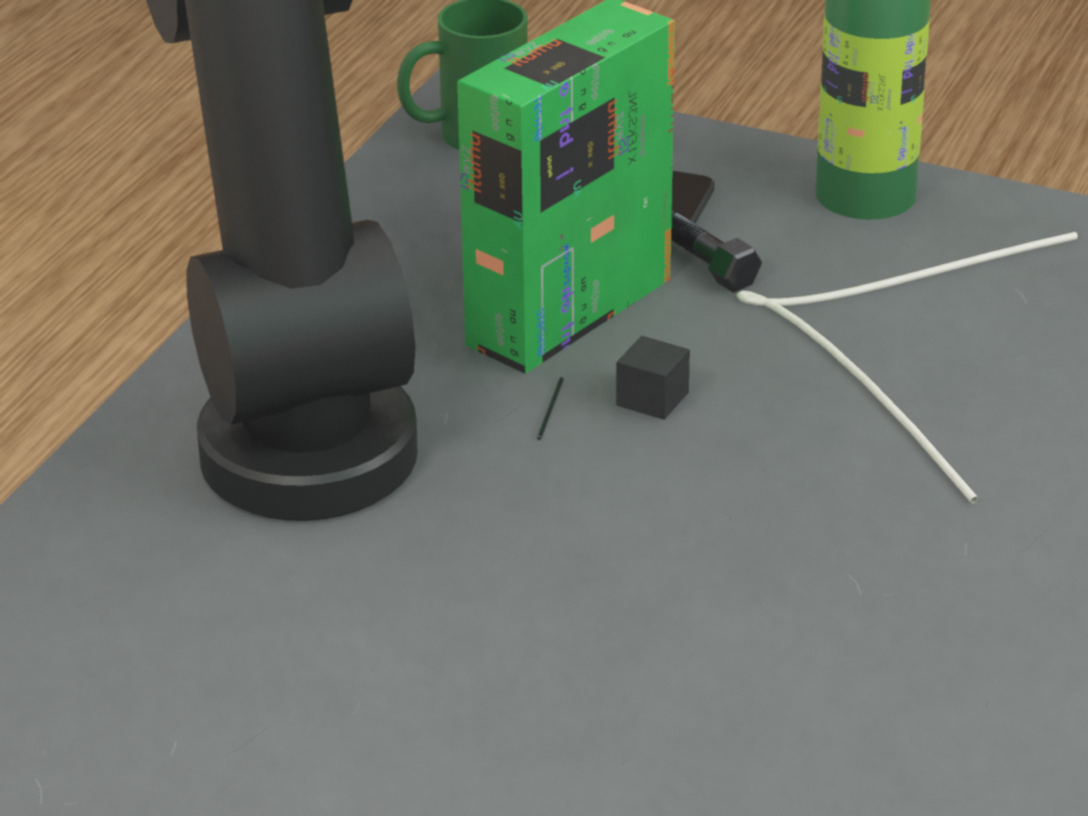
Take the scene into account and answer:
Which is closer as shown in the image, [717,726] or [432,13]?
[717,726]

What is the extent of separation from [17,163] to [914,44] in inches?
82.41

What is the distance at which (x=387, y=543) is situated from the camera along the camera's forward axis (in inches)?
71.20

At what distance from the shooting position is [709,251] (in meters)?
2.055

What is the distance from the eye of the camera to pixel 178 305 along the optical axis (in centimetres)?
360.3

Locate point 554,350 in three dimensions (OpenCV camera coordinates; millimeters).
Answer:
(7, -40, 1980)

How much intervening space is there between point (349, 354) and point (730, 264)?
1.184 ft

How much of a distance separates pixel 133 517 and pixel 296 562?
0.119m

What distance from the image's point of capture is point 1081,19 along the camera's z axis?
4.225m

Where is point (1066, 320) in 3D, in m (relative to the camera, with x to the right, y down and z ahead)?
(0.368, -0.062, 2.014)

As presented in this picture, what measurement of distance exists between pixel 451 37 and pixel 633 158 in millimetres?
264

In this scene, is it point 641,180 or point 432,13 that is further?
point 432,13

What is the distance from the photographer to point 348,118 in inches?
157.44

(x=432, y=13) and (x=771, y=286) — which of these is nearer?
(x=771, y=286)

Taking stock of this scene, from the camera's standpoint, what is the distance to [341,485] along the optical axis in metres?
1.814

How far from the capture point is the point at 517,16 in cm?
220.6

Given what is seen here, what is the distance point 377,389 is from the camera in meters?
1.829

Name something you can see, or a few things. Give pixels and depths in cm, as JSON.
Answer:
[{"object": "block", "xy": [653, 377], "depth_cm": 190.2}]
